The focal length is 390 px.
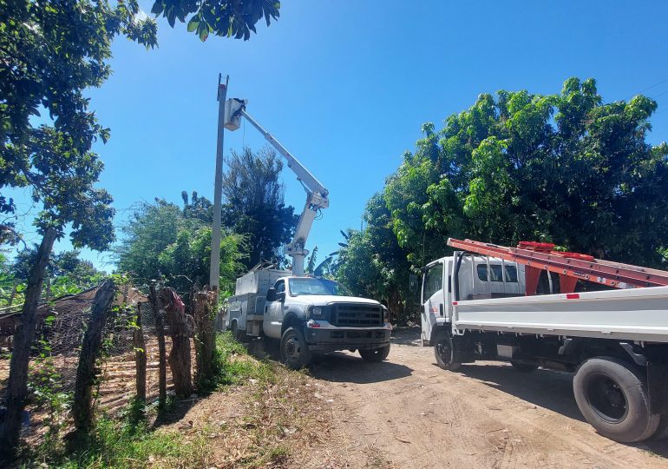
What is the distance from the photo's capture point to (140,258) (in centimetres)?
1981

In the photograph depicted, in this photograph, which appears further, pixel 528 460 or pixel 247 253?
pixel 247 253

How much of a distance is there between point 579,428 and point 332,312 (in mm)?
4490

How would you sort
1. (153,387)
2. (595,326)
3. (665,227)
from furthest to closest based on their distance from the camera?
(665,227), (153,387), (595,326)

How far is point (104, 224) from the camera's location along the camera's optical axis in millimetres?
10023

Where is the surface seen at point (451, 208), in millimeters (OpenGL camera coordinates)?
(4244, 955, -13969)

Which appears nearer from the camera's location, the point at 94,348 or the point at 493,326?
the point at 94,348

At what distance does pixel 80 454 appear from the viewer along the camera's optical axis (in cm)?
400

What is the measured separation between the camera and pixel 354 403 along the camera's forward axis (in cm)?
613

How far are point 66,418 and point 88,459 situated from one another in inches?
36.1

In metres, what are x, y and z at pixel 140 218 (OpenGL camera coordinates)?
(-10.73, 0.89, -21.52)

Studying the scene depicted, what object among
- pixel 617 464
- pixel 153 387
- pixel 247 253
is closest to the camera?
pixel 617 464

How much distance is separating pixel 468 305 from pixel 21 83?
8153 mm

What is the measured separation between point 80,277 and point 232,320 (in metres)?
4.36

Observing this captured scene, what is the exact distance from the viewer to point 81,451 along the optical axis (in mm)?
4074

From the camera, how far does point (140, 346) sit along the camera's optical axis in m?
5.38

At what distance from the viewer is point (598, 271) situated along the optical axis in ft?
18.8

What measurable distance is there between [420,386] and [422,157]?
10.7 m

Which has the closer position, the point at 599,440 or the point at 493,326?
the point at 599,440

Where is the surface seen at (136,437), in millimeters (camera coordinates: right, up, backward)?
(-2307, -2368, -4523)

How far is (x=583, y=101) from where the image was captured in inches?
485

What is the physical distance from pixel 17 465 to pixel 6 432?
385 mm

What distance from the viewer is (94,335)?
4520 mm
